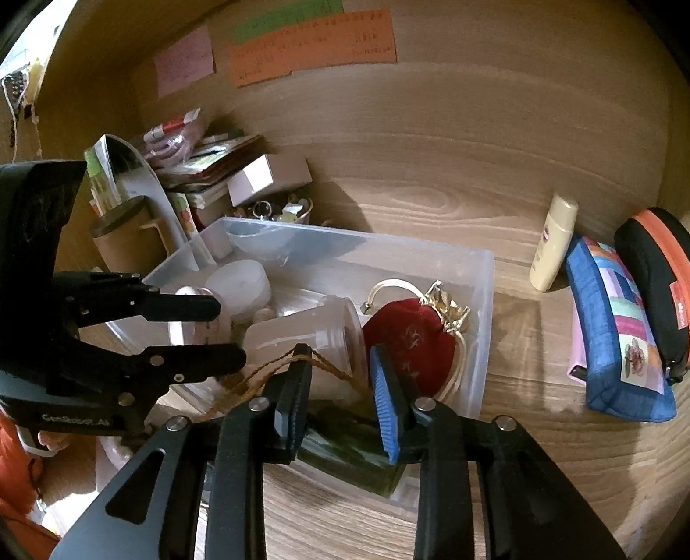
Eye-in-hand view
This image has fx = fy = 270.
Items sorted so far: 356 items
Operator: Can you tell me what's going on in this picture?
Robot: Black gripper jaws reach towards a clear plastic bin holding a red pouch and plastic containers on a wooden desk, with a bottle, pencil cases and stacked items around it.
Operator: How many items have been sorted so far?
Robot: So far, 356 items have been sorted.
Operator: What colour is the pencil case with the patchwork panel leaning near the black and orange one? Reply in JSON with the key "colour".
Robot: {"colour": "blue"}
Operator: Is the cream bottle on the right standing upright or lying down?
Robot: The cream bottle is standing upright.
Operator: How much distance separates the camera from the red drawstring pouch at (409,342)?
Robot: 16.3cm
